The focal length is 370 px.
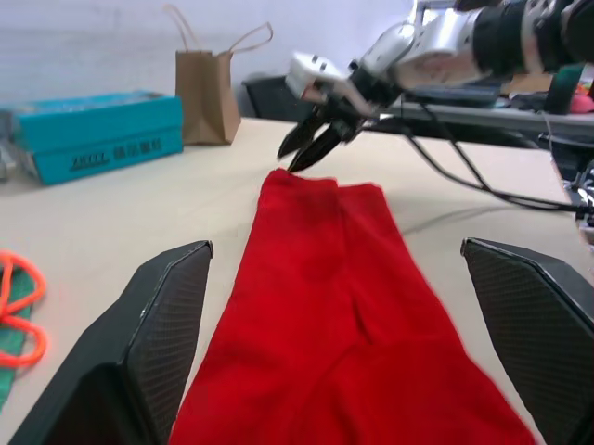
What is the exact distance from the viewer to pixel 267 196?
1.426 feet

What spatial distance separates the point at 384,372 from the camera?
21.1 centimetres

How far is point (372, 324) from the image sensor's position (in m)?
0.250

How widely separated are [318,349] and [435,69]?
269mm

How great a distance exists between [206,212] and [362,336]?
0.258 m

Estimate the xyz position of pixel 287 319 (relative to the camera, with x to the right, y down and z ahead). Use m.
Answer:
(-0.006, 0.068, 0.253)

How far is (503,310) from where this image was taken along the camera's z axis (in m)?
0.082

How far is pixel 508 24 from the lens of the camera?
0.950 feet

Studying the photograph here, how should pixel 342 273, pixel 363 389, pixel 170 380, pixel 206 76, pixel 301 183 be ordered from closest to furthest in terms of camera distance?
pixel 170 380
pixel 363 389
pixel 342 273
pixel 301 183
pixel 206 76

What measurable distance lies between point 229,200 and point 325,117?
0.532ft

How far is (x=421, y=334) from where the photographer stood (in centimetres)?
24.1

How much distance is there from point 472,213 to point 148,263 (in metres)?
0.419

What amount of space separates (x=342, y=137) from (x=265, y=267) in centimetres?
18.5

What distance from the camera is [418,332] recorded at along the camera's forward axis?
243 millimetres

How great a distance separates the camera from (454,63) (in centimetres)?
32.4

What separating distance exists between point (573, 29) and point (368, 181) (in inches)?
11.10

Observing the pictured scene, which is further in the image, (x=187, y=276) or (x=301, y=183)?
(x=301, y=183)

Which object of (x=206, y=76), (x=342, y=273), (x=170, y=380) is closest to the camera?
(x=170, y=380)

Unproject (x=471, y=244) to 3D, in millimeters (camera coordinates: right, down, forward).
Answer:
(47, 6, 97)

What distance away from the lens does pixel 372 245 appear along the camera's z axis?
1.096ft

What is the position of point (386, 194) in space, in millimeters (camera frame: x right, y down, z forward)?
(118, -35, 477)

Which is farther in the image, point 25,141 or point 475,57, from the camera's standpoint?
point 25,141

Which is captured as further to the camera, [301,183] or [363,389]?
[301,183]
